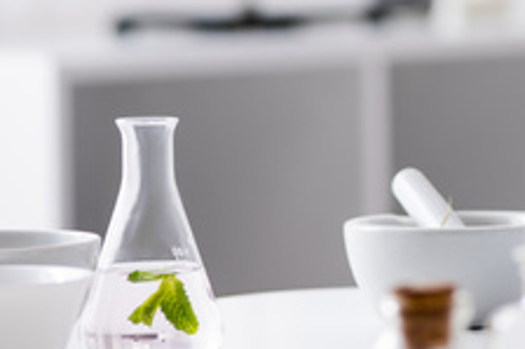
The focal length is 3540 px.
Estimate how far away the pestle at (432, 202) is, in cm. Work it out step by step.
Edges: (403, 168), (456, 228)
Real size ≈ 3.6 cm
Apparent size = sqrt((456 - 403)^2 + (228 - 168)^2) = 80 px
Depth = focal length * real size / apparent size = 3540 * 3.6 / 80 = 159.3 cm
